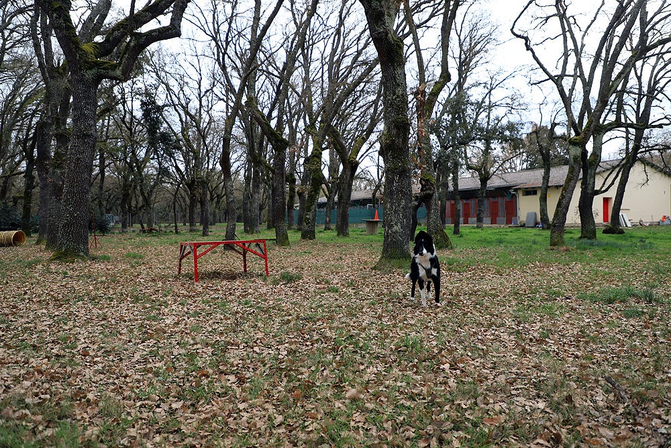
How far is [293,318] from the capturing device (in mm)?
6090

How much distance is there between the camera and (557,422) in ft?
10.5

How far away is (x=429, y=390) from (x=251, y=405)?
5.14 feet

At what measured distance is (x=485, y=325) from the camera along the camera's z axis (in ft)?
18.5

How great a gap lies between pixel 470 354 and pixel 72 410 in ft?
12.7

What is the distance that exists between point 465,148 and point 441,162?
303 centimetres

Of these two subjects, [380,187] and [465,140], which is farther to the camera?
[380,187]

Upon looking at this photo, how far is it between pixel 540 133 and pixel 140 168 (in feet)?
103

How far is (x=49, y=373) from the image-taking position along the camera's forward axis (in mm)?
4168

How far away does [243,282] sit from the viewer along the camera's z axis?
350 inches

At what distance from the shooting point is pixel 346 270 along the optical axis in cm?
1032

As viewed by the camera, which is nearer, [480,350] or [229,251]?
[480,350]

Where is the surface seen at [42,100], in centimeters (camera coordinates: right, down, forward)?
(-1465, -618, 2083)

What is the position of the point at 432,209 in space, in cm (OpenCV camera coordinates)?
(328, -50, 1410)

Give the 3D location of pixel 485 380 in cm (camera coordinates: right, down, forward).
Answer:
(143, 149, 396)

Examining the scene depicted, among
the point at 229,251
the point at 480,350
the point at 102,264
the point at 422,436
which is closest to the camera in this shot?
the point at 422,436

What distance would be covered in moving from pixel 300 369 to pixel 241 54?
50.1ft

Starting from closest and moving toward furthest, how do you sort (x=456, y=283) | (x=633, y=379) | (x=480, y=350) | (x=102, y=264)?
(x=633, y=379) → (x=480, y=350) → (x=456, y=283) → (x=102, y=264)

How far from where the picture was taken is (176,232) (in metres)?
29.2

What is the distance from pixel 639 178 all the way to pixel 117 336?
133 ft

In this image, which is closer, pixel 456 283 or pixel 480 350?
pixel 480 350

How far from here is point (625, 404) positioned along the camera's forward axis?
3439 mm

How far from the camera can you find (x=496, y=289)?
25.6 ft
